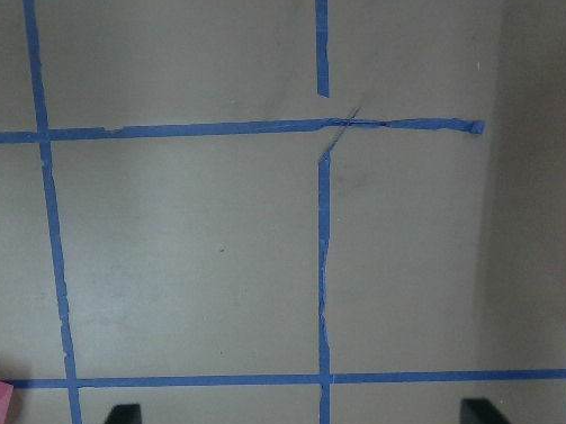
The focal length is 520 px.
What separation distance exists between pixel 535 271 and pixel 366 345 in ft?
0.54

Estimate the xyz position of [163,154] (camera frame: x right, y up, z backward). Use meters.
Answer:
(-0.104, 0.050, -0.452)

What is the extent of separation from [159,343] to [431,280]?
25.6 centimetres

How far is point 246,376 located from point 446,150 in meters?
0.27

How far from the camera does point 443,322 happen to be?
1.579 feet

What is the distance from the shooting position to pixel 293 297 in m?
0.47

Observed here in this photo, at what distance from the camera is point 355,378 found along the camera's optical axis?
0.49 metres

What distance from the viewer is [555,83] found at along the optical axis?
0.45 meters

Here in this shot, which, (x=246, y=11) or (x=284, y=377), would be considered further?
(x=284, y=377)

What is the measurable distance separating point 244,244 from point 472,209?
0.20 meters

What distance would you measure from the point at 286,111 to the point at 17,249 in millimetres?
272

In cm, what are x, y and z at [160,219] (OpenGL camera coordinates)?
(-10.9, -0.7, -46.1)

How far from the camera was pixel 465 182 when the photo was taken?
1.510 ft

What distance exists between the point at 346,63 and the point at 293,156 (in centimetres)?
8.9

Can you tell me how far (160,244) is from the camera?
0.47 meters

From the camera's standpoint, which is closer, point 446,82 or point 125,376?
point 446,82

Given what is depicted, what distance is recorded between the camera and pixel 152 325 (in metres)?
0.48

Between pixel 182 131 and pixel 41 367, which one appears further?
pixel 41 367

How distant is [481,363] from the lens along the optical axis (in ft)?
1.60

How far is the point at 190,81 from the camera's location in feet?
1.45

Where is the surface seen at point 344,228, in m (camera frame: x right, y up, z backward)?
(0.055, -0.015, -0.465)
